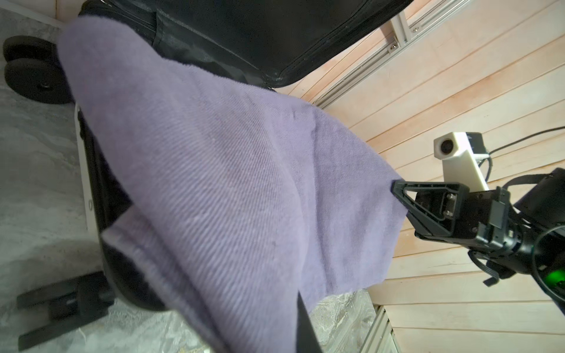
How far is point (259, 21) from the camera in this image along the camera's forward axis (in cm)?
31.7

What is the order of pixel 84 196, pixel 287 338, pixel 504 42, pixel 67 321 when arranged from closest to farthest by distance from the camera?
1. pixel 287 338
2. pixel 67 321
3. pixel 84 196
4. pixel 504 42

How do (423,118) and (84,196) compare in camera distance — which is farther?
(423,118)

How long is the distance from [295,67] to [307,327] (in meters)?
0.47

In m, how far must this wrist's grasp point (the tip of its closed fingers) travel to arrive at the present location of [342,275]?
0.16

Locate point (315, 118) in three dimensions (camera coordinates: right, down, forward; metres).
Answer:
(0.050, -0.077, 0.256)

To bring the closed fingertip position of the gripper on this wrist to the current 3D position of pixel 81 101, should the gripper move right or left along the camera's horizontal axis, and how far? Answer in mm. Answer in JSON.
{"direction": "left", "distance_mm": 72}

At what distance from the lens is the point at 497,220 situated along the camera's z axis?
212mm

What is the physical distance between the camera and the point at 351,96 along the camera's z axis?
733mm

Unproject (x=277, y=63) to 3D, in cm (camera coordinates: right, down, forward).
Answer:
(0.1, -23.3, 41.8)

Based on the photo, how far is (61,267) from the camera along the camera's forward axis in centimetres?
21.2

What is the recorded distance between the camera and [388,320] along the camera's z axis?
2.71 inches

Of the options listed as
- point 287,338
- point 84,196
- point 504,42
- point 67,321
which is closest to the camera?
point 287,338

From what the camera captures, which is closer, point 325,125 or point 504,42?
point 325,125

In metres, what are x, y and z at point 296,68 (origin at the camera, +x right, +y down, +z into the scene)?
(0.044, -0.235, 0.439)

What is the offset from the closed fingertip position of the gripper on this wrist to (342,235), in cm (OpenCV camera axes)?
(7.9, 0.9, 14.1)

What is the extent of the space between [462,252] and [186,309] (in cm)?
76.4

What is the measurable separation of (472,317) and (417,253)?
193mm

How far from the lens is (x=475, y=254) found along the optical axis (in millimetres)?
253

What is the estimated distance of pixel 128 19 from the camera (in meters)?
0.24

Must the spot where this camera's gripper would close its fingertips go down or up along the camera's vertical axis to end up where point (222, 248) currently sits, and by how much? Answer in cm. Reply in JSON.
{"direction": "up", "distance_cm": 2.9}

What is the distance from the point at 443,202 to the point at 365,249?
116mm

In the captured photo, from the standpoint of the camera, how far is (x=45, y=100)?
246 millimetres

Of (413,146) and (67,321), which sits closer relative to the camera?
(67,321)

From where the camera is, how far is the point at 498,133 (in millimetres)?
510

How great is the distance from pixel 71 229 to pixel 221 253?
270 millimetres

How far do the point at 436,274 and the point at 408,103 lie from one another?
1.645 ft
